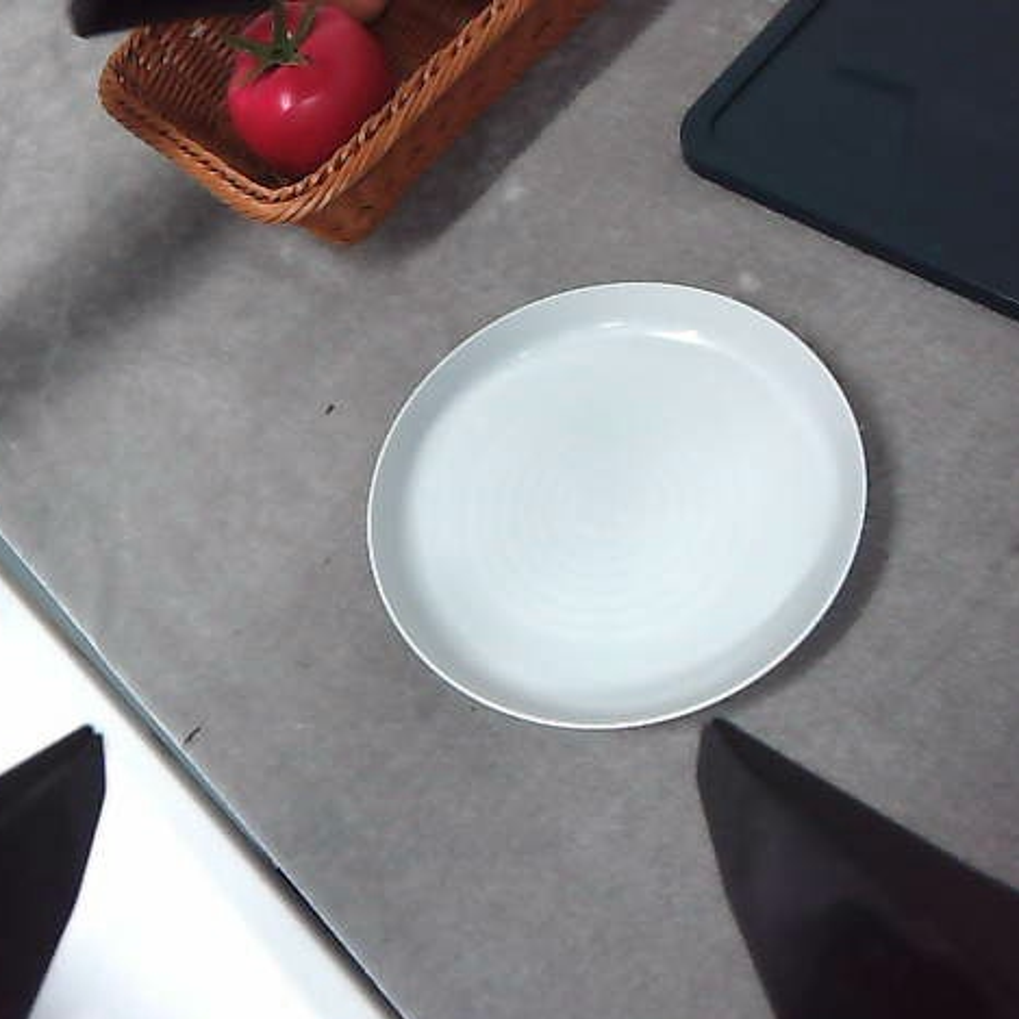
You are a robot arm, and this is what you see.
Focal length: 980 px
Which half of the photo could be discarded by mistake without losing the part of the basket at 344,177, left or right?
Right.
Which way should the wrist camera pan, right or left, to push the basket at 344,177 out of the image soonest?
Right.
